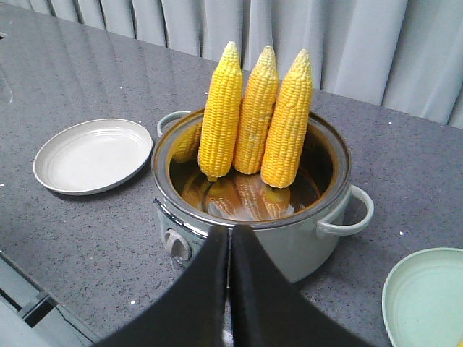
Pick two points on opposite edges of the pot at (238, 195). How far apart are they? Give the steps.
Physical size ≈ 23.4 cm
Opposite edges: (155, 193), (371, 199)
Size in the image = √((371 - 155)² + (199 - 193)²) = 216 px
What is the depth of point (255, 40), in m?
0.81
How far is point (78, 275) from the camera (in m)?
0.47
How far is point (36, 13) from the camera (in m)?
1.26
